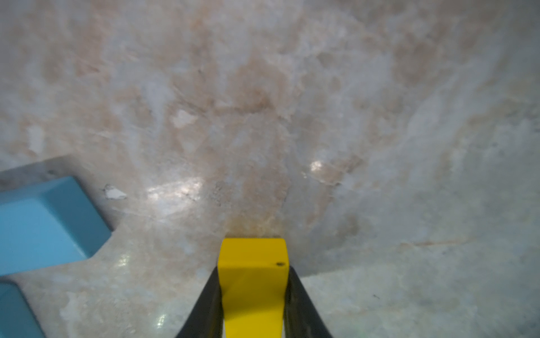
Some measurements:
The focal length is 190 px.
[INFO] point column 154, row 198–point column 438, row 191 distance (centimeters): 12.1
[INFO] depth at point column 154, row 198 (centimeters): 8.0
[INFO] point column 207, row 214 camera depth (centimeters): 8.4
[INFO] nearer to lens (point column 113, row 21 / point column 215, row 247): point column 113, row 21
